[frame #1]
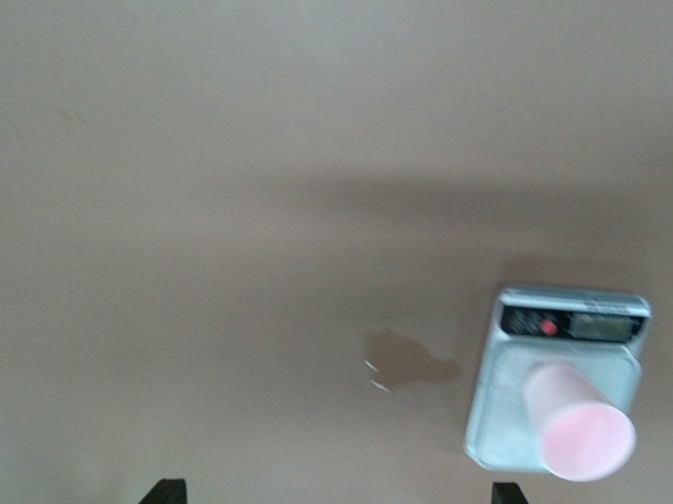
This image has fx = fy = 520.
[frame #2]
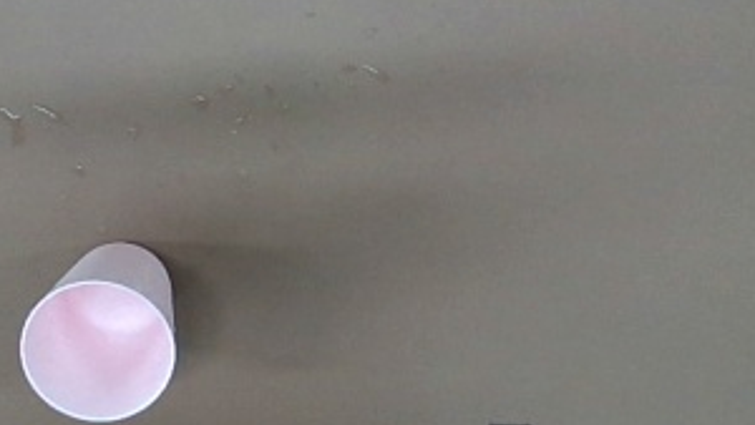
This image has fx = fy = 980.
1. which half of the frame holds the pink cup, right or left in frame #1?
right
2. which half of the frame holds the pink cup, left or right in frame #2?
left
